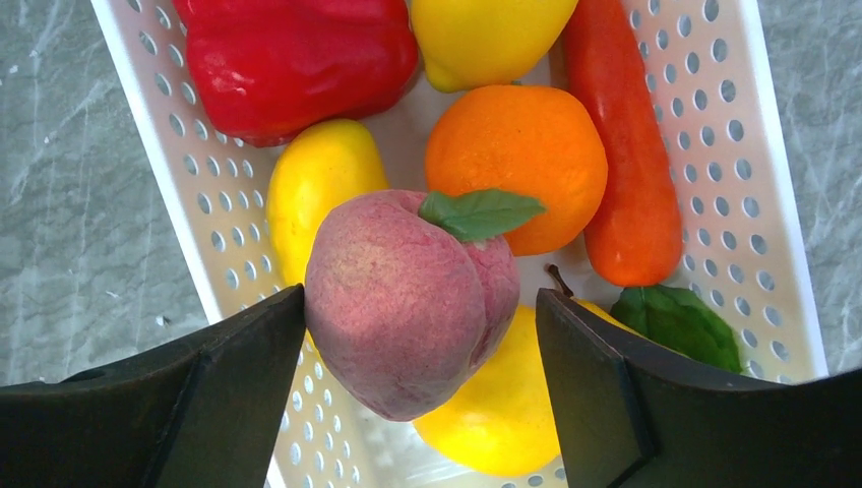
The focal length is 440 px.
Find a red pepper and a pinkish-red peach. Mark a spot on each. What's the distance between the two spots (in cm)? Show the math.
Red pepper: at (295, 61), depth ~ 16.3 cm
Pinkish-red peach: at (396, 305), depth ~ 11.5 cm
Difference in the image plane ~ 9.4 cm
Depth difference = 16.3 - 11.5 = 4.8 cm
Total distance = sqrt(difference in the image plane**2 + depth difference**2) = sqrt(9.4**2 + 4.8**2) = 10.6 cm
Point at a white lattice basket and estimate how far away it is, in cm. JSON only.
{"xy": [752, 203], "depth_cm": 16.5}
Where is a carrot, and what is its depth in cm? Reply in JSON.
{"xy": [620, 173], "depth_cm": 19.7}
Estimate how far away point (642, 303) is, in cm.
21.6
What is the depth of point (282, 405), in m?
0.126
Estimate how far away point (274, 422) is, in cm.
12.0
